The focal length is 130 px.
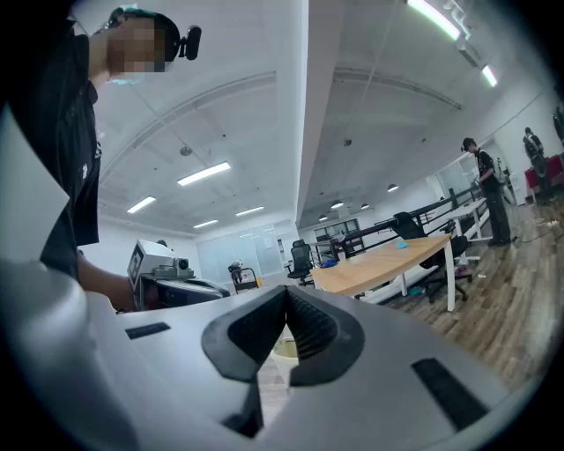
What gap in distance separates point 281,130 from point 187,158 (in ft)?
7.853

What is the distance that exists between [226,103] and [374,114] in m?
3.419

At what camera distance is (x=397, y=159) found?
179.10 inches

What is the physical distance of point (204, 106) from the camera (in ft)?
5.409

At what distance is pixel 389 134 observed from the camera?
320.6 cm

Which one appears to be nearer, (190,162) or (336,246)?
(336,246)

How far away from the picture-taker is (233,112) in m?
1.980

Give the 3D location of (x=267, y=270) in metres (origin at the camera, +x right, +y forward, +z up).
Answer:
(-0.844, 5.673, -2.341)

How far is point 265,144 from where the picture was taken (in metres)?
3.094

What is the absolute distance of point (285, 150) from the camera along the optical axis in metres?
3.449

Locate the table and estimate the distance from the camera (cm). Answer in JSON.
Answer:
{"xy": [388, 264], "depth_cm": 76.4}

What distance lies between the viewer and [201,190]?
4206 mm

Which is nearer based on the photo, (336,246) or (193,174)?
(336,246)

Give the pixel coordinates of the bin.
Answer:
(285,353)

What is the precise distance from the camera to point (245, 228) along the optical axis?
623.0cm

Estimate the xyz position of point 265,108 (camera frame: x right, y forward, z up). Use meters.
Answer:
(-0.394, 2.090, 2.101)

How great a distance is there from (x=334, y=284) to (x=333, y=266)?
0.536 metres

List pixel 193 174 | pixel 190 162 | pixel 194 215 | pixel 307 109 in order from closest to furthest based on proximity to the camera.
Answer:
1. pixel 307 109
2. pixel 193 174
3. pixel 190 162
4. pixel 194 215

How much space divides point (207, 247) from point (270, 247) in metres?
3.327
